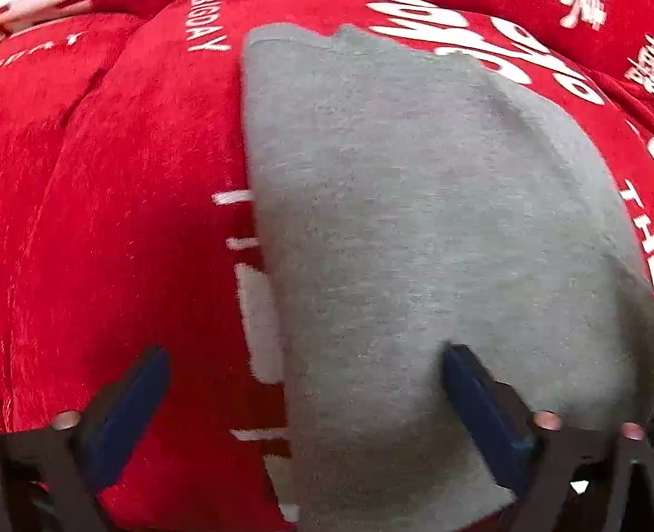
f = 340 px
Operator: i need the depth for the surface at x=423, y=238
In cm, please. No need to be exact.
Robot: 12 cm
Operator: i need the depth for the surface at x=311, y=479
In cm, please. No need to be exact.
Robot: 10 cm
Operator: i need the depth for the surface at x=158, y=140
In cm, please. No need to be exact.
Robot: 18 cm
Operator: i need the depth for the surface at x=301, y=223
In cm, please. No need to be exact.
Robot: 12 cm
